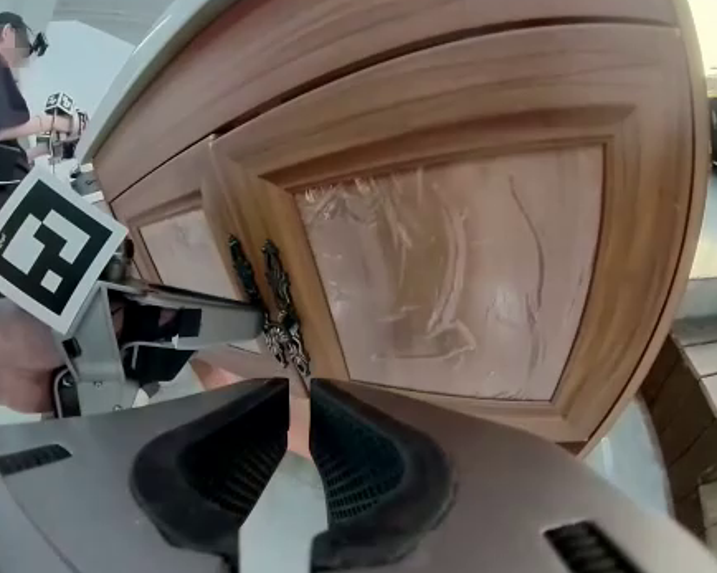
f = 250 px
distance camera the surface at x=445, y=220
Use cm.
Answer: Roughly 14 cm.
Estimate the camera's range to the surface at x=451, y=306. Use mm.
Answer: Roughly 160 mm.
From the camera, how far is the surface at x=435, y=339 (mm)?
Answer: Roughly 173 mm.
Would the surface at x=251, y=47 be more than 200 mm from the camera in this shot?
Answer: No.
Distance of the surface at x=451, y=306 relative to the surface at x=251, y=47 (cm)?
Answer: Roughly 21 cm.
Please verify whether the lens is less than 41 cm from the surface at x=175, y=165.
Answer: Yes.
